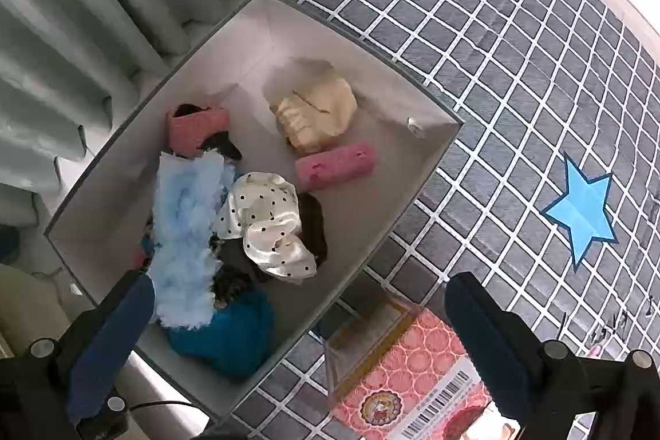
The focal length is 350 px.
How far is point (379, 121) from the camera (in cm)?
33.0
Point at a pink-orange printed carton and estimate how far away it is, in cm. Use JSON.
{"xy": [415, 382], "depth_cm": 15.4}
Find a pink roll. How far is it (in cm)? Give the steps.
Location: (335, 167)
Opposite edges: (297, 177), (375, 154)
Span in the image = √((375 - 297)² + (177 - 154)²) = 81 px
True span ≈ 6.8 cm
Depth = focal length × true span / span in the image = 350 × 6.8 / 81 = 29.4 cm
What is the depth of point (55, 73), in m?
0.69
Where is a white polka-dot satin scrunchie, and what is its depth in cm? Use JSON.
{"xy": [266, 222], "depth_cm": 22.4}
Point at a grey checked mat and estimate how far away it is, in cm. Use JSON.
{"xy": [524, 67], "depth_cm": 34.5}
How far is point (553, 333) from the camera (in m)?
0.28
